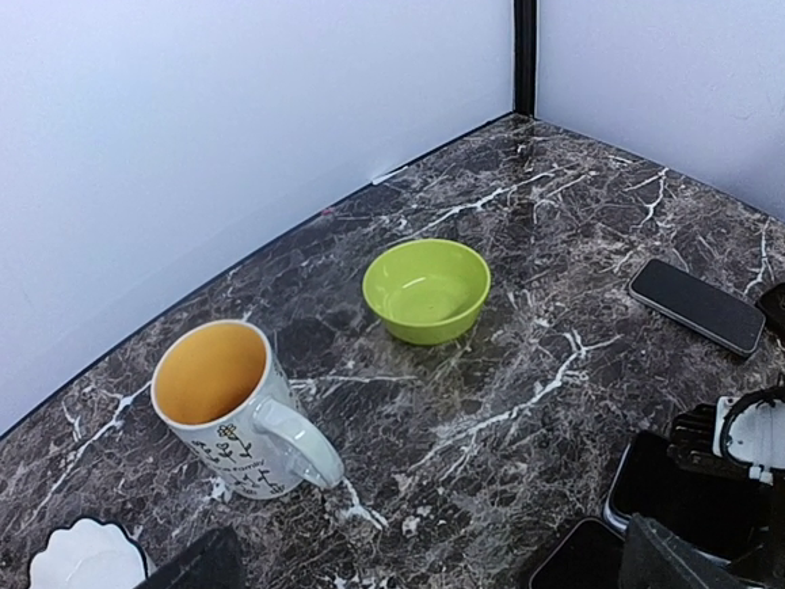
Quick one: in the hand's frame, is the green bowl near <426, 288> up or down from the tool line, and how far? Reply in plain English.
The up/down move of the end effector in its own frame that lines it up with the green bowl near <426, 288> is 0.079 metres down.

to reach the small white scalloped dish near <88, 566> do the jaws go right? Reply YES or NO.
NO

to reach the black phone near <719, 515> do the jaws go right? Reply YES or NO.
YES

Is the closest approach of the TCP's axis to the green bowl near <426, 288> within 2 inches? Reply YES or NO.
NO

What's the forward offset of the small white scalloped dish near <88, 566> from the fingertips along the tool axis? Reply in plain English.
Measured along the approach axis, the fingertips are short of the small white scalloped dish near <88, 566> by 0.101 metres.

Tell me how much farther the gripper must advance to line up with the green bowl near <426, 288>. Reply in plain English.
For the fingertips to be even with the green bowl near <426, 288>, the arm must advance 0.365 metres.

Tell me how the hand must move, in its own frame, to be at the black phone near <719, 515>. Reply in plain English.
In the gripper's frame, the offset from the fingertips to the black phone near <719, 515> is 0.214 metres right, 0.159 metres down and 0.125 metres forward.

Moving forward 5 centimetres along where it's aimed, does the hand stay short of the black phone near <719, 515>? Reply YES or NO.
YES

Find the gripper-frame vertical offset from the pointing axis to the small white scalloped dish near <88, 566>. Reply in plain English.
For the arm to point straight at the small white scalloped dish near <88, 566>, its up/down shift in gripper coordinates is 0.217 metres down.

